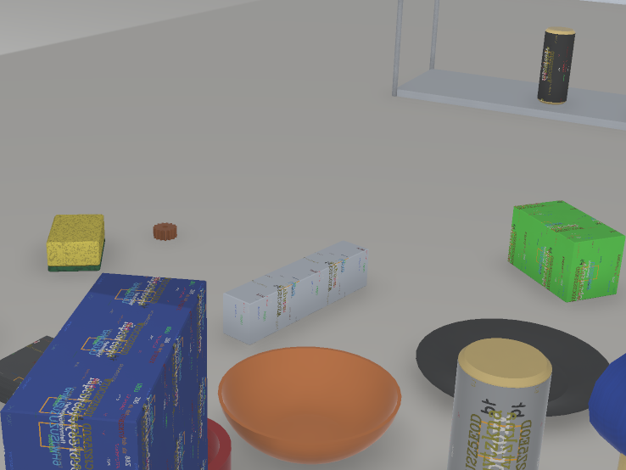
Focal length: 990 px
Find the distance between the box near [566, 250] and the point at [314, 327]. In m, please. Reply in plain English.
Around 0.287 metres, point to point.

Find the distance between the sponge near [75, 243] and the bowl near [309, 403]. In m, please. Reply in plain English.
Around 0.375 metres, point to point.

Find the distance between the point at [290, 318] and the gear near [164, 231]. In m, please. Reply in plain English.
Around 0.260 metres, point to point.

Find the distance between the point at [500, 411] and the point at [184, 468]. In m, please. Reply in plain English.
Around 0.228 metres, point to point.

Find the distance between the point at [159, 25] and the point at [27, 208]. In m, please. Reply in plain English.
Around 1.290 metres, point to point.

